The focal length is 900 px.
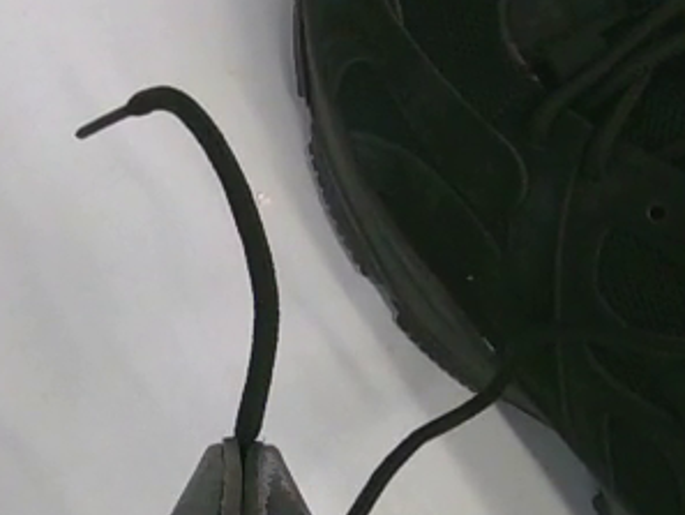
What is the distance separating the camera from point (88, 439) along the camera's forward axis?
262 mm

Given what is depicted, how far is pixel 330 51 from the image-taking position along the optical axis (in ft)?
0.798

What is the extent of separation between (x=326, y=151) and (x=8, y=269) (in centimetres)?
10.1

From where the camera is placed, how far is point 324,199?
28.0 centimetres

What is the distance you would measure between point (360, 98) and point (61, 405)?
125 millimetres

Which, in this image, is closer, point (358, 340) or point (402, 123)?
point (402, 123)

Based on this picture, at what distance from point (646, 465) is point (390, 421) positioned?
0.079m

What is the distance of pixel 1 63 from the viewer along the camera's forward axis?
0.273 meters

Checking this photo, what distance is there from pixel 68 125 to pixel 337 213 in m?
0.086

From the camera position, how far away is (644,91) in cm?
21.3

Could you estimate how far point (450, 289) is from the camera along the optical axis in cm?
24.4

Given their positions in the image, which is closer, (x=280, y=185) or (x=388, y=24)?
(x=388, y=24)

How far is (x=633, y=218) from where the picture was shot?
0.209 meters

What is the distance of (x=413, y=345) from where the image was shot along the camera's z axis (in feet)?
0.915

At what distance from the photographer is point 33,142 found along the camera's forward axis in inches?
10.66

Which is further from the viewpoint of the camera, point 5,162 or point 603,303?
point 5,162

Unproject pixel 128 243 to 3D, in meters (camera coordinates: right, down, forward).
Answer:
(-0.065, -0.004, 0.271)

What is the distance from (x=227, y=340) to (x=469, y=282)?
0.077 metres

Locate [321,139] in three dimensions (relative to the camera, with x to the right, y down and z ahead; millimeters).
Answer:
(-6, -33, 265)

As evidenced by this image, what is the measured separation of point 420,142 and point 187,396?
0.102 metres

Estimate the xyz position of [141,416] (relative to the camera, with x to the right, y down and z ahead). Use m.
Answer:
(-0.061, 0.048, 0.265)
